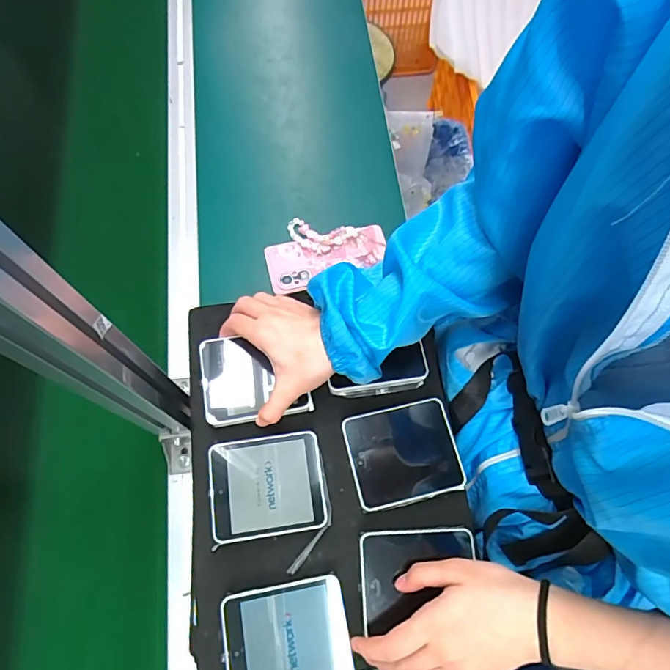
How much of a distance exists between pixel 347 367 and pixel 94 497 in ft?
1.193

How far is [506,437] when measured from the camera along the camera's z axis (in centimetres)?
40.0

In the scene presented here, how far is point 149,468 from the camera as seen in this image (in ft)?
1.826

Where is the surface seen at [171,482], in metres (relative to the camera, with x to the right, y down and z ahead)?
(-0.192, 0.175, 0.535)

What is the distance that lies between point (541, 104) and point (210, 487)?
1.201 feet

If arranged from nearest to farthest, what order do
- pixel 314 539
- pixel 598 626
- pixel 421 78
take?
pixel 598 626 → pixel 314 539 → pixel 421 78

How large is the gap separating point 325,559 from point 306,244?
16.15 inches

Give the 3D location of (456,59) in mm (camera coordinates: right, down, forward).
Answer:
(326, -730, 1277)

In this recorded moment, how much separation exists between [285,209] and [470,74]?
0.908 metres

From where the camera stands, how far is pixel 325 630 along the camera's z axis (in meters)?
0.357

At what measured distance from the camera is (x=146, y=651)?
0.482 meters

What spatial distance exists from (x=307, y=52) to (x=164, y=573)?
0.849 meters

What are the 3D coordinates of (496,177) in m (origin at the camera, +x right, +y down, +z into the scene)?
(0.103, -0.099, 0.297)

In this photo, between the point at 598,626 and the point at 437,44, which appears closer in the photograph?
the point at 598,626

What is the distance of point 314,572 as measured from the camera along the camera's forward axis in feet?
1.261

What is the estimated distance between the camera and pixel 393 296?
0.375 metres

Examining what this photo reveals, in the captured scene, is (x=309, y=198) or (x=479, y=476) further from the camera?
(x=309, y=198)

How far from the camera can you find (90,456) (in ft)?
1.764

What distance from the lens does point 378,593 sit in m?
0.365

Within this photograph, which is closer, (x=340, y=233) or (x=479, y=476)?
(x=479, y=476)

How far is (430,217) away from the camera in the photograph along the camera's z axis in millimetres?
408

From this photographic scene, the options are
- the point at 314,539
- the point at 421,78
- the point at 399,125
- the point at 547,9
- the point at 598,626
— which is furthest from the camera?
the point at 421,78

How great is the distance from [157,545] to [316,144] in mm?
635
